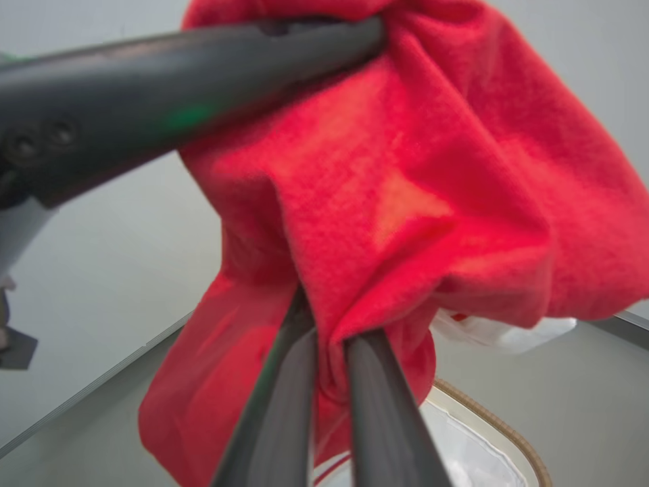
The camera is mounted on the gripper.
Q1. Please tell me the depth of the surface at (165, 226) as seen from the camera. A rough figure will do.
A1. ~52 cm

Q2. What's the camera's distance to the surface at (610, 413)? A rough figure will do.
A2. ~50 cm

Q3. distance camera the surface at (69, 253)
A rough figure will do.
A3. ~43 cm

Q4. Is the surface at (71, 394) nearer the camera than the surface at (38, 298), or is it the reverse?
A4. the surface at (38, 298)

